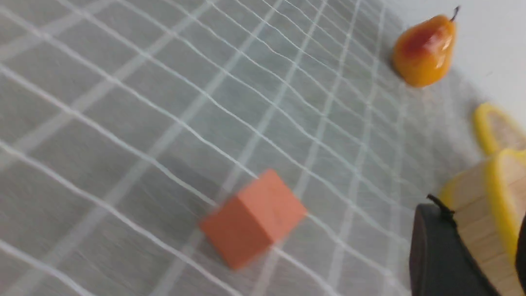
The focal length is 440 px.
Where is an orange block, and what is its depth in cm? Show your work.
Location: (260, 214)
Opposite edges: (217, 249), (291, 191)
Size in pixels = sqrt((291 - 217)^2 + (249 - 191)^2) = 94 px
Actual size ≈ 5.0 cm
Depth = focal length * actual size / size in pixels = 440 * 5.0 / 94 = 23.4 cm
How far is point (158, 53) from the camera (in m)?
0.303
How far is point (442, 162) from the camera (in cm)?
54.1
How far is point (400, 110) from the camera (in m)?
0.551
